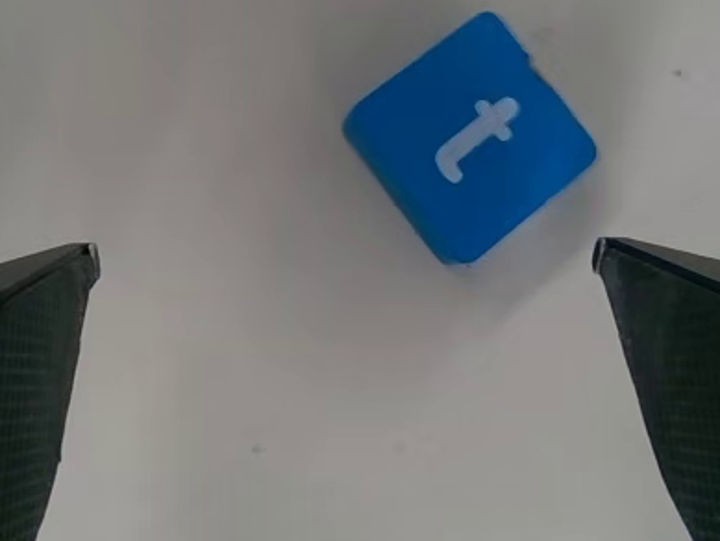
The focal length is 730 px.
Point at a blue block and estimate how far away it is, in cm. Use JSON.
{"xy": [471, 141], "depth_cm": 11.7}
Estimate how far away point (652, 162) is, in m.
0.128
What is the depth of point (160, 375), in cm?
11.5
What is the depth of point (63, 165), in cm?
12.3
